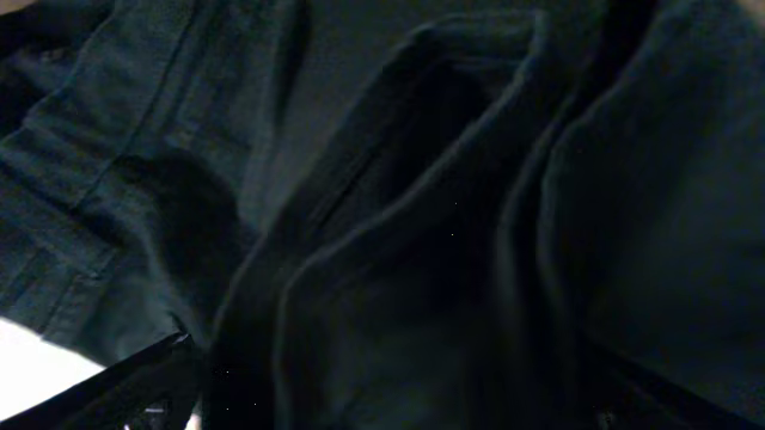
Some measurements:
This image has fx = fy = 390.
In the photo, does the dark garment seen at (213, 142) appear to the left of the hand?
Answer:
Yes.
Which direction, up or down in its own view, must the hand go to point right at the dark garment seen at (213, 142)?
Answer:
Go up to aim at the dark garment seen at (213, 142).
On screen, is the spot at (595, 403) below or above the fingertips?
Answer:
The spot at (595, 403) appears below the fingertips in the image.
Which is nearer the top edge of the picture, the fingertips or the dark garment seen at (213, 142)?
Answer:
The dark garment seen at (213, 142) is closer to the top edge than the fingertips.
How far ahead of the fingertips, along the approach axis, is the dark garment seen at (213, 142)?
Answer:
It's 99 mm.
